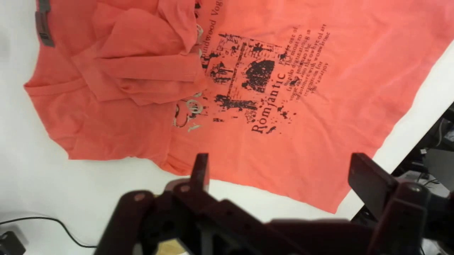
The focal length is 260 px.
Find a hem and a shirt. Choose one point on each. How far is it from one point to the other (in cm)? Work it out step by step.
Hem: pixel (376, 134), depth ≈ 42.1 cm
Shirt: pixel (230, 138), depth ≈ 42.4 cm
Gap across the image ≈ 23.5 cm
Depth gap = 42.4 - 42.1 = 0.3 cm
Distance = sqrt(gap across the image^2 + depth gap^2) = sqrt(23.5^2 + 0.3^2) = 23.5 cm
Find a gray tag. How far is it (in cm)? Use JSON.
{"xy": [44, 28], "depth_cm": 34.0}
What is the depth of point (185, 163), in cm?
44.1
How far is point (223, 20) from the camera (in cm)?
33.9
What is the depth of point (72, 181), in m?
0.467
